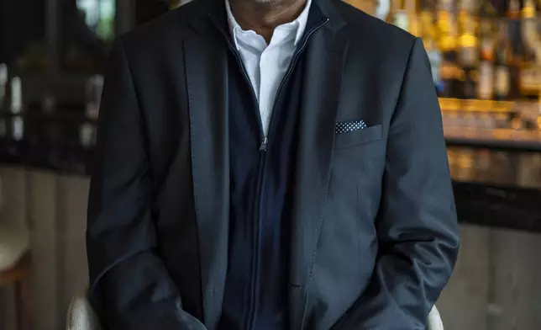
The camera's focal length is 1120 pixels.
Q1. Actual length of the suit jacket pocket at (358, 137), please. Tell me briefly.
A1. Around 0.09 metres long.

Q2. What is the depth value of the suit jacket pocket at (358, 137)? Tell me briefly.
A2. Somewhere near 2.01 metres.

